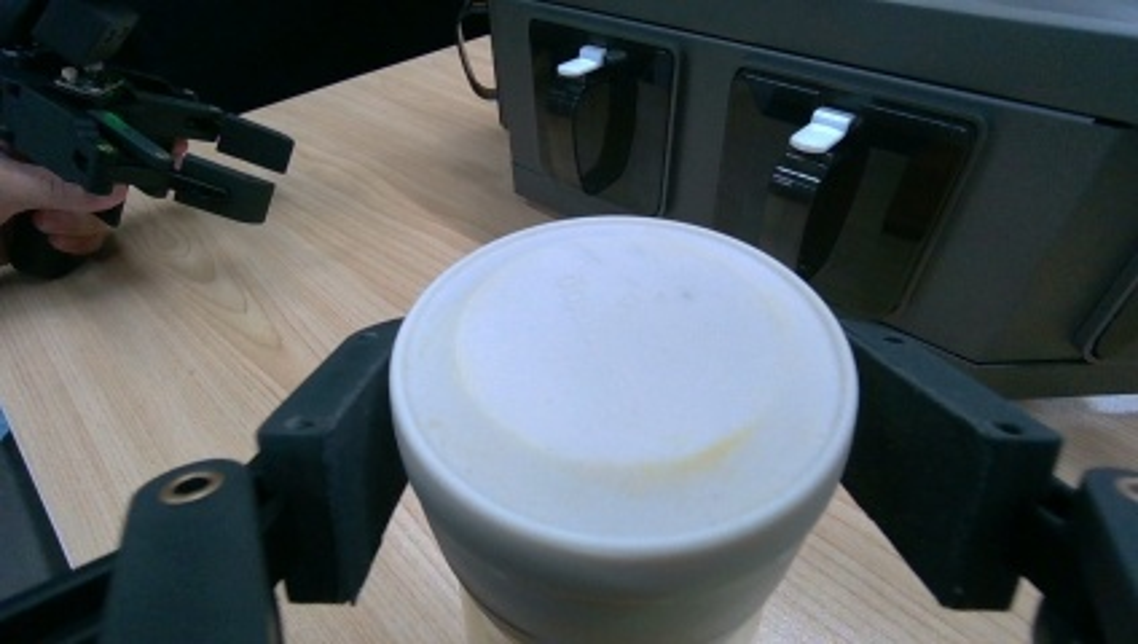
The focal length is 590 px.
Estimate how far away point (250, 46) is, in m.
1.044
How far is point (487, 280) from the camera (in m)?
0.079
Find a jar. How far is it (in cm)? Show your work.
Pixel: (624, 403)
Edge pixels: (395, 430), (852, 430)
Size in the image = 852 - 395 = 457 px
True size ≈ 4.9 cm
Depth = focal length × true size / size in the image = 590 × 4.9 / 457 = 6.3 cm
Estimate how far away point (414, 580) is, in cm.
16.0
